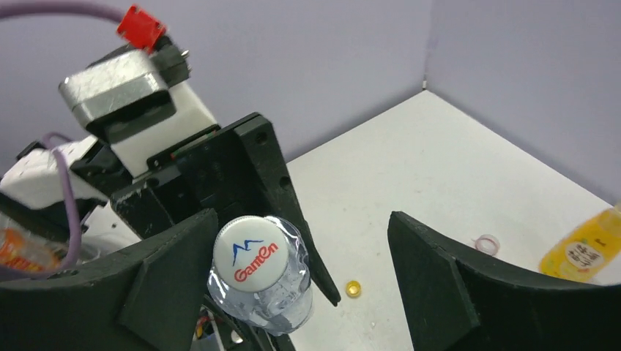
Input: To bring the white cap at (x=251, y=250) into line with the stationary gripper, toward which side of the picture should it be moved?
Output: right
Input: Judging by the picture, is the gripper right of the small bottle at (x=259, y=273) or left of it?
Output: right
